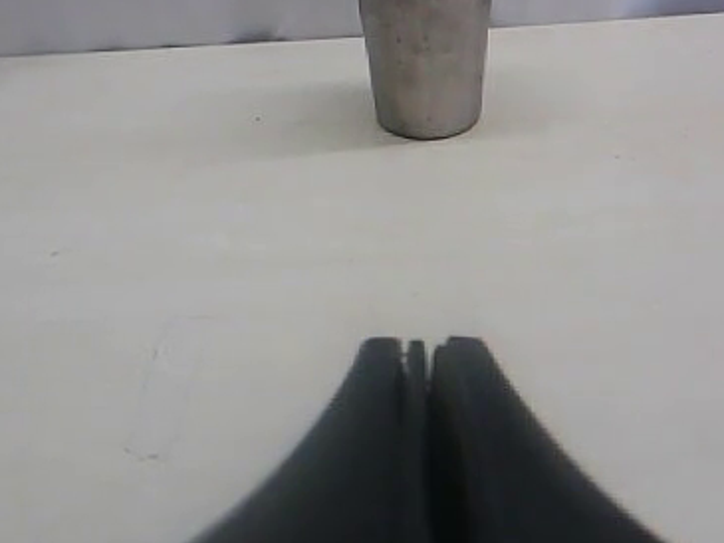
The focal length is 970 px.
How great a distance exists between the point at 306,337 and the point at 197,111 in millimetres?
231

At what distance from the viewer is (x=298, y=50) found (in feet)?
2.160

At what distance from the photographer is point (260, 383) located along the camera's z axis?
0.395m

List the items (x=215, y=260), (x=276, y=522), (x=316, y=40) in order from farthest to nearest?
1. (x=316, y=40)
2. (x=215, y=260)
3. (x=276, y=522)

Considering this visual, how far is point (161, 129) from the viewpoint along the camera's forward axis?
57.8 cm

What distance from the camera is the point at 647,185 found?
1.611 ft

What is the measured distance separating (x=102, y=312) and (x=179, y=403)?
0.244ft

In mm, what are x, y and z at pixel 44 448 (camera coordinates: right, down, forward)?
(-116, 64, 377)

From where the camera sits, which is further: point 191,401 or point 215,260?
point 215,260

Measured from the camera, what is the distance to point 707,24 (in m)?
0.650

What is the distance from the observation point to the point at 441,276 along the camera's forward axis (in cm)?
44.1

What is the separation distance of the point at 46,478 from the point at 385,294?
0.153 m

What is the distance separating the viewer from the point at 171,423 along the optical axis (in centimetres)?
38.2

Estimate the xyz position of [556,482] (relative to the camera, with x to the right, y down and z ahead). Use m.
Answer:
(0.016, 0.018, 0.083)

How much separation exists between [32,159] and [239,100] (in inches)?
4.85

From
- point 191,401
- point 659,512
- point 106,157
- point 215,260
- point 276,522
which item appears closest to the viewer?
point 276,522

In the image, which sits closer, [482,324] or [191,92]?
[482,324]

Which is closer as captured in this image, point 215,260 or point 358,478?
point 358,478

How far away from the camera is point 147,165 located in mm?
544

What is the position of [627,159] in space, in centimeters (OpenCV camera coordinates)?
(14.3, -6.0, 51.4)

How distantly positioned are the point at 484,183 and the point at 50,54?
34.0 centimetres

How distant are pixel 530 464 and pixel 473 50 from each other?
17.92 inches

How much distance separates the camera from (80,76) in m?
0.645
